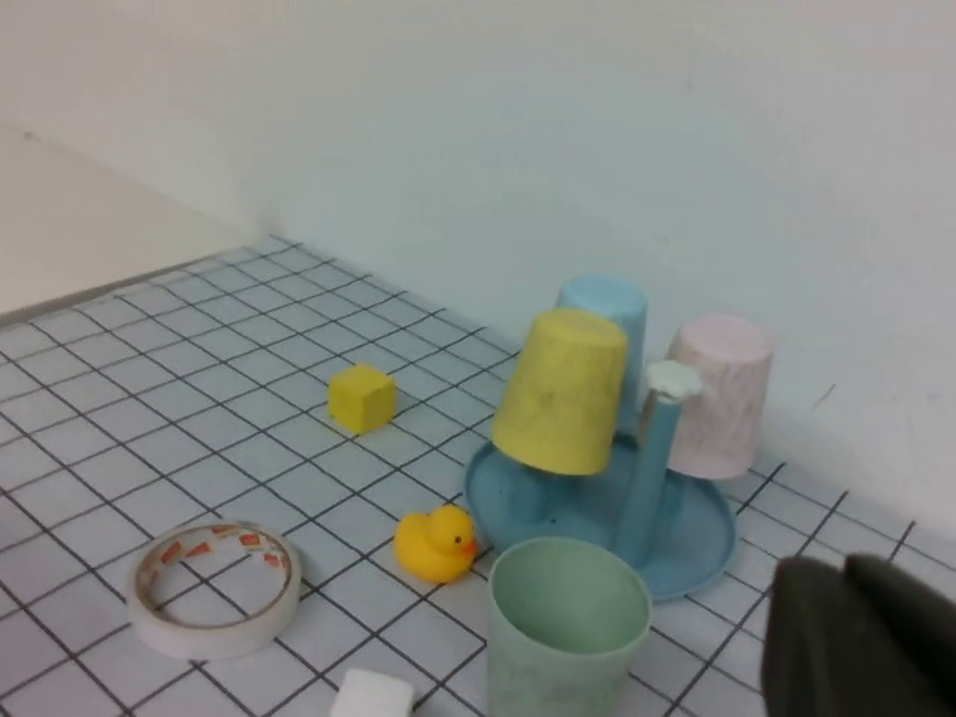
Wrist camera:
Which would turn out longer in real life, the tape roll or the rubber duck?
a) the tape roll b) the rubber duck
a
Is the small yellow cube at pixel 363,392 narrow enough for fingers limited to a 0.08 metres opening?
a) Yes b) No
a
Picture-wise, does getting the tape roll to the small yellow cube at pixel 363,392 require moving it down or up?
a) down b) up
b
